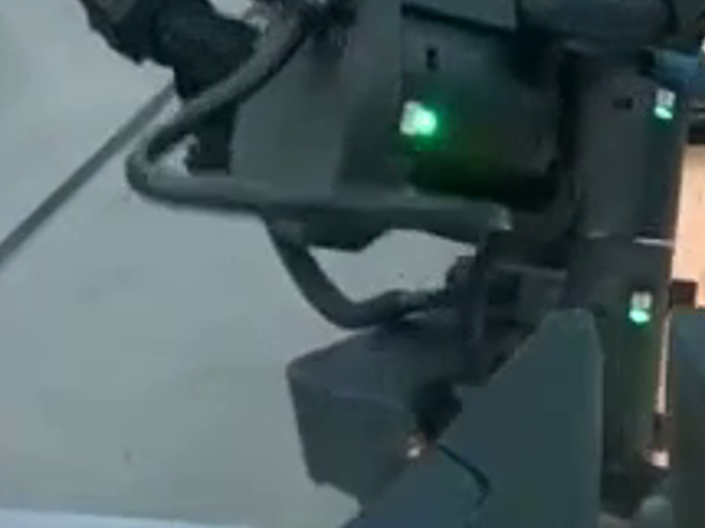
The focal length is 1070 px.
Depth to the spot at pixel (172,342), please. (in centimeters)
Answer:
215.2
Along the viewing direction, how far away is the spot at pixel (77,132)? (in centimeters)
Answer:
315.8
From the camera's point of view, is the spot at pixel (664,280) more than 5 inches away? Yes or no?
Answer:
Yes
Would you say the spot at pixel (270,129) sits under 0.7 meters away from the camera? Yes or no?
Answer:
Yes
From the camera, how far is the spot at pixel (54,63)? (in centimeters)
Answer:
369.8
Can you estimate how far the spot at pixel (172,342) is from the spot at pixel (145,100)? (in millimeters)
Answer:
1238
